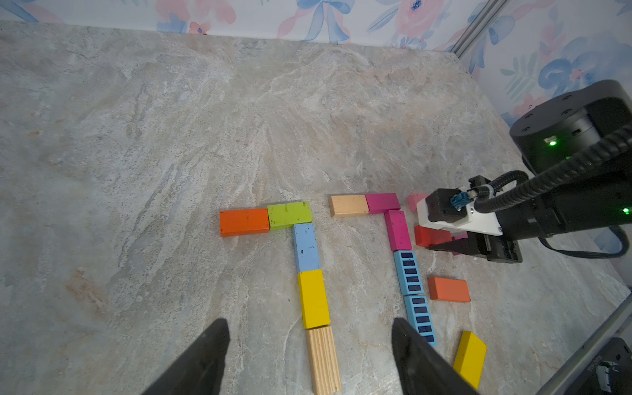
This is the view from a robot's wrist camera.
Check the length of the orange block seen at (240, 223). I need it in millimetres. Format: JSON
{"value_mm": 61}
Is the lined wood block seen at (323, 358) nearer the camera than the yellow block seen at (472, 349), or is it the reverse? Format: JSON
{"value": "lined wood block"}
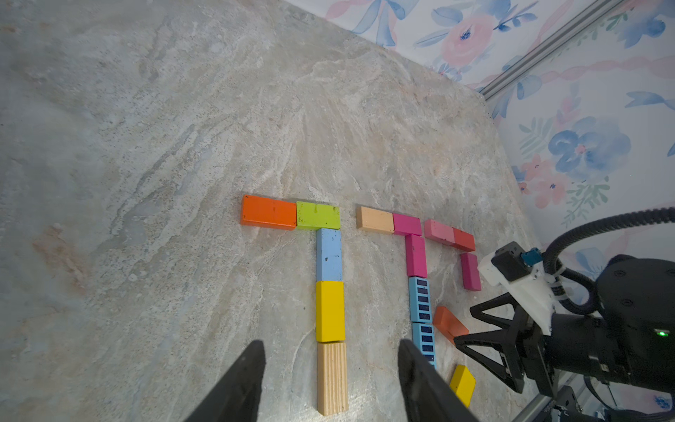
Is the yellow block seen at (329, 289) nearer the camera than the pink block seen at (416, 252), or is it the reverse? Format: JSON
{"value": "yellow block"}
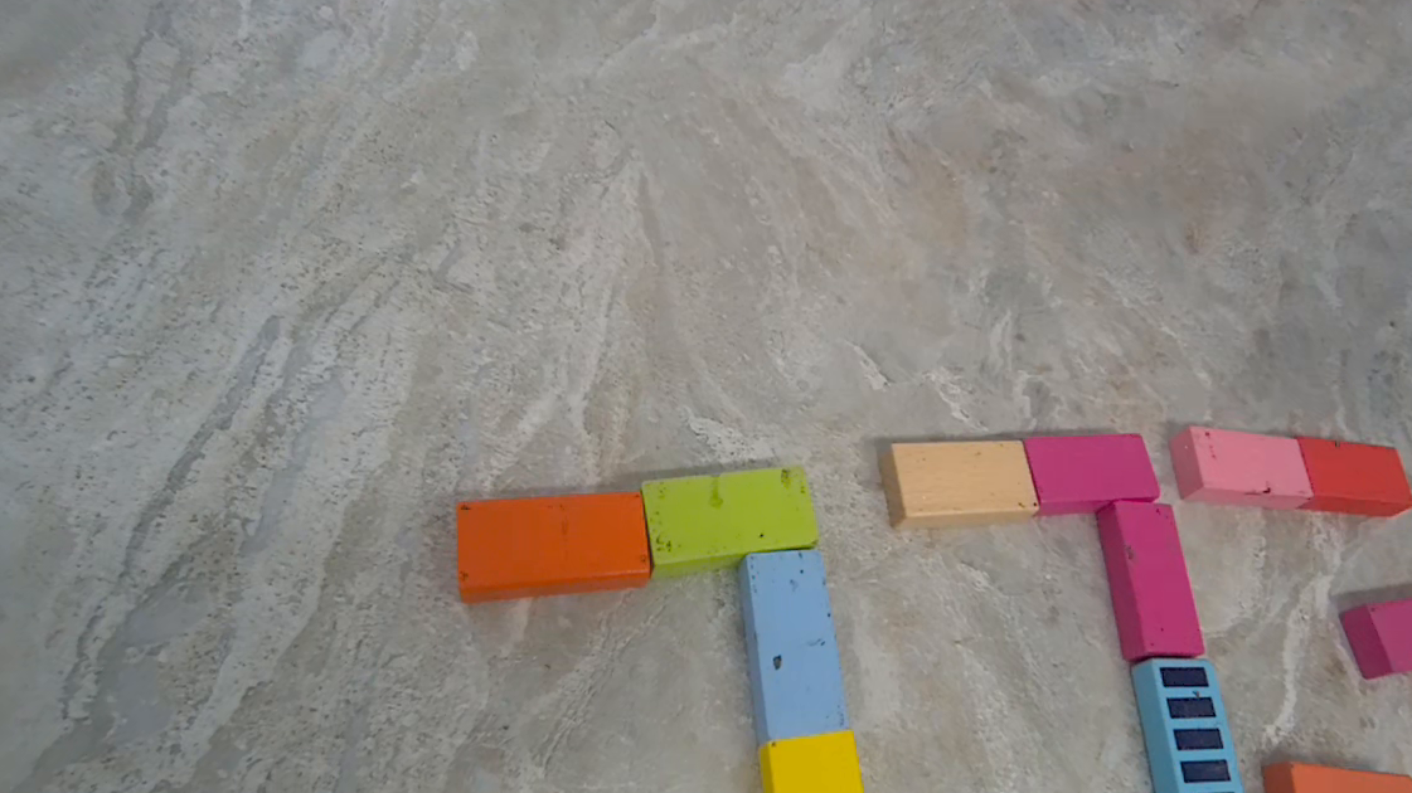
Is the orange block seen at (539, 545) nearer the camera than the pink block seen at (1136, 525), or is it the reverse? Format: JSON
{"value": "orange block"}
